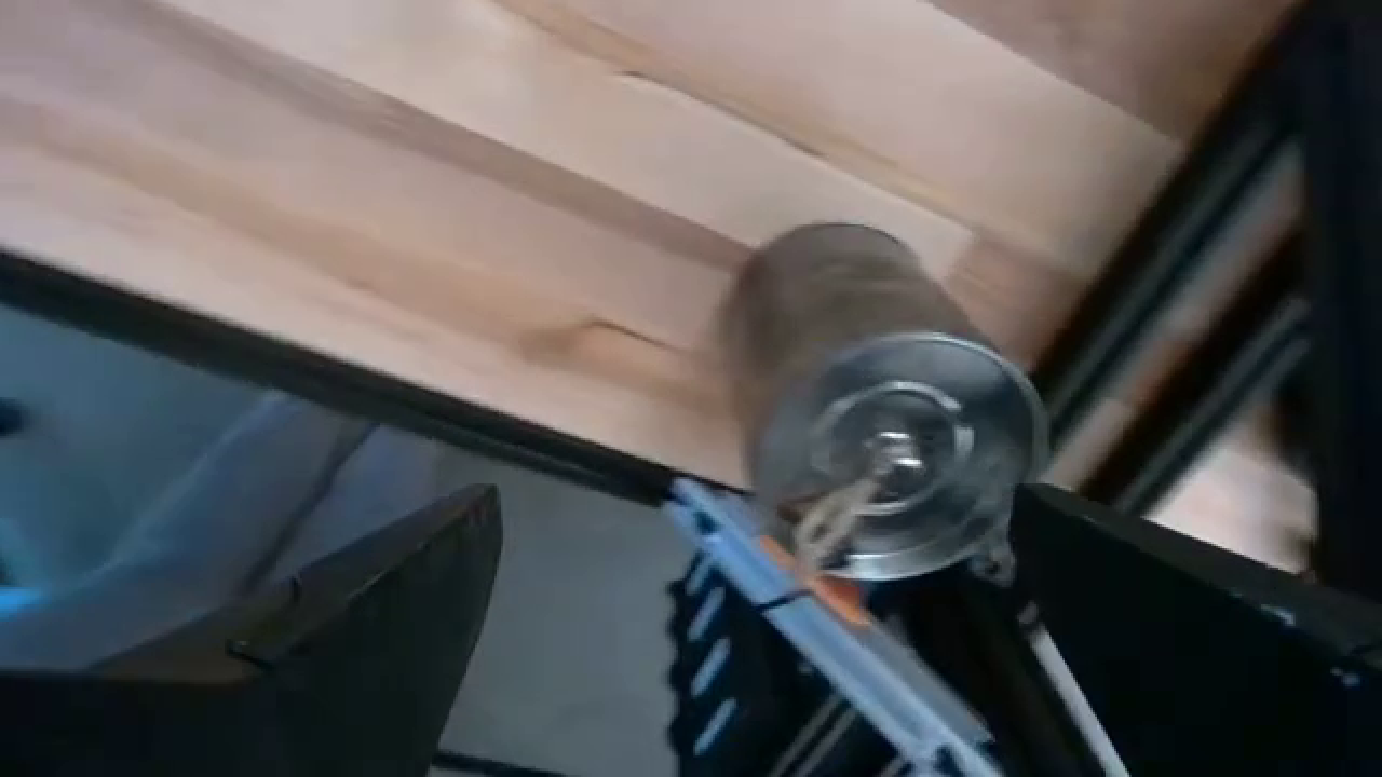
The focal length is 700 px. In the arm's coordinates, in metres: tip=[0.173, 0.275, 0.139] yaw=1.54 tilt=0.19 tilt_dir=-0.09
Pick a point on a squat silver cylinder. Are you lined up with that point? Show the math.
Squat silver cylinder: pixel (871, 378)
Going straight down, the gripper lands at: (742, 214)
Gap right in the image ≈ 0.028 m
Gap up in the image ≈ -0.013 m
Image right, in the arm's axes = (cos(yaw), sin(yaw)) = (cos(1.54), sin(1.54)) = (0.031, 1.000)
Image up, in the arm's axes = (-sin(yaw), cos(yaw)) = (-1.000, 0.031)
Move = gap right × image right + gap up × image up = 0.028 × (0.031, 1.000) + (-0.013) × (-1.000, 0.031) = (0.014, 0.028) m
Target = tip + move = (0.173, 0.275) + (0.014, 0.028) = (0.187, 0.303) m
Distance to move = √(0.014² + 0.028²) = 0.031 m
Lined up (within 0.02 m)? 0.031 ≥ 0.02, so no
